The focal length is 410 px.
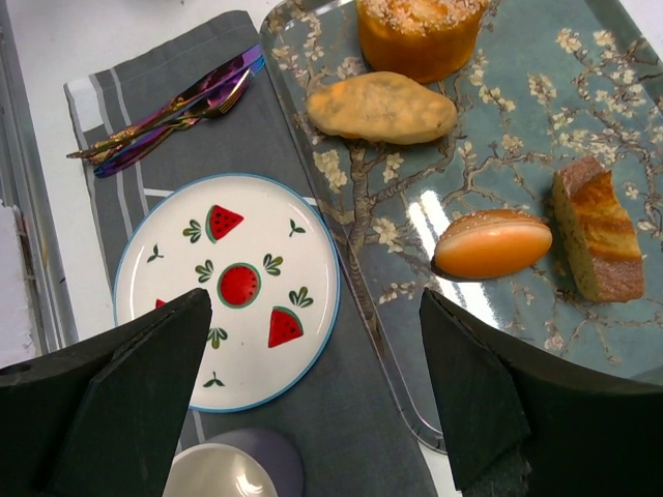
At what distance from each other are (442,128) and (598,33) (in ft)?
0.60

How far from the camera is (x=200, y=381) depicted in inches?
13.51

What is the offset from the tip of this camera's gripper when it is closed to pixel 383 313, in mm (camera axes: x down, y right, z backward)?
(32, 50, -190)

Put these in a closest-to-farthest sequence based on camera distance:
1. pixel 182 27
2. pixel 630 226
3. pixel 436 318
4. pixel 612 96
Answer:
pixel 436 318
pixel 630 226
pixel 612 96
pixel 182 27

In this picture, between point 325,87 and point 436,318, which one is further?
point 325,87

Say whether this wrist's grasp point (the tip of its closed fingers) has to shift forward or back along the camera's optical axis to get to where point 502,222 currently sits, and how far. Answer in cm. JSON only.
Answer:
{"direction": "forward", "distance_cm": 13.8}

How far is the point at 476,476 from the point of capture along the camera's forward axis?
0.09 metres

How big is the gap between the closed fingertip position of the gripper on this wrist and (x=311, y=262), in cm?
20.3

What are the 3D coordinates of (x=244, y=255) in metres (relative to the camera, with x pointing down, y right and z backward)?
(0.000, -0.078, -0.365)

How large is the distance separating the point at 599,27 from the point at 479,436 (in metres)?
0.42

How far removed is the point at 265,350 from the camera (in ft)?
1.12

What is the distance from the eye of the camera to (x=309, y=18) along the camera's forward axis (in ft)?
1.36

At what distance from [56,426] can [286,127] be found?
0.36 metres

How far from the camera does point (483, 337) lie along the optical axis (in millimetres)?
98

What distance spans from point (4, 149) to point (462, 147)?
0.49m

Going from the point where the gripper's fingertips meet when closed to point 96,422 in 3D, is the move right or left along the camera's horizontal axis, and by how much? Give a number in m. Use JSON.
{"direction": "left", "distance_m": 0.039}

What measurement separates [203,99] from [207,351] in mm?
249

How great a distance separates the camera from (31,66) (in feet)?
1.53

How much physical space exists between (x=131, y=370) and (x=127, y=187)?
1.192 ft

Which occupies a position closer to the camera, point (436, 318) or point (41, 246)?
point (436, 318)

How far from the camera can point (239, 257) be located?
0.36 metres

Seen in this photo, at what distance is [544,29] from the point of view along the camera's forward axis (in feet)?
1.21

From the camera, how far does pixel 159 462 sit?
0.11 m

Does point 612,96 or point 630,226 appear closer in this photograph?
point 630,226

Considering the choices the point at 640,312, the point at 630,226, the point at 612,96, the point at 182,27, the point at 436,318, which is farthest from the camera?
the point at 182,27

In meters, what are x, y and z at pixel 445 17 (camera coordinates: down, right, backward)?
(-0.178, 0.086, -0.301)

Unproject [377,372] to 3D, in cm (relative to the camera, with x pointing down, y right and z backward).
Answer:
(9.4, 3.7, -32.4)
